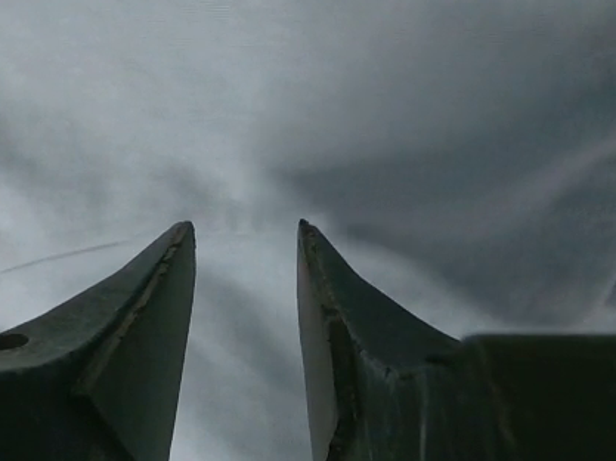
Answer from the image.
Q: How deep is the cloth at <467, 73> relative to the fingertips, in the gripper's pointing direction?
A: 0.021 m
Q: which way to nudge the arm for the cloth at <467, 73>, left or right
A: Right
